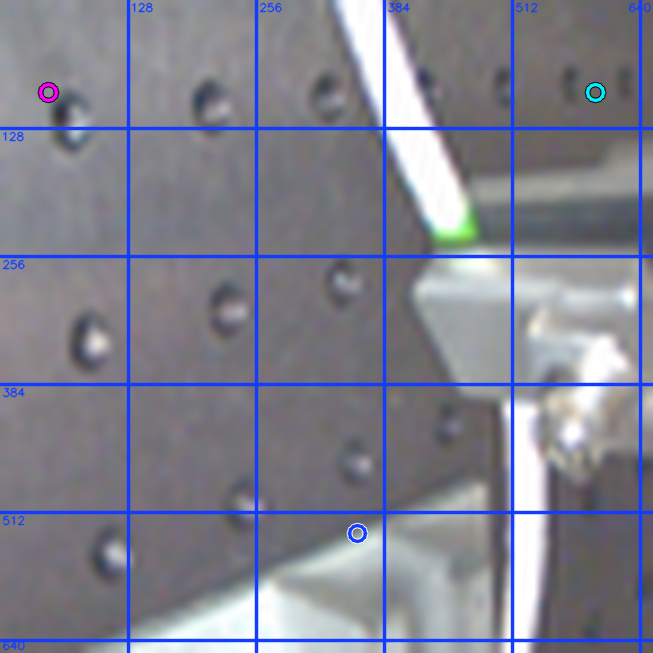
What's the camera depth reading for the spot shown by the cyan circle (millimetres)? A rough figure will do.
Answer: 215 millimetres.
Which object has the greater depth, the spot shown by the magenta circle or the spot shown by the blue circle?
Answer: I'd go with the spot shown by the blue circle.
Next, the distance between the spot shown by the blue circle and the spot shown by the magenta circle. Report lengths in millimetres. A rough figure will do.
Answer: Roughly 82 millimetres.
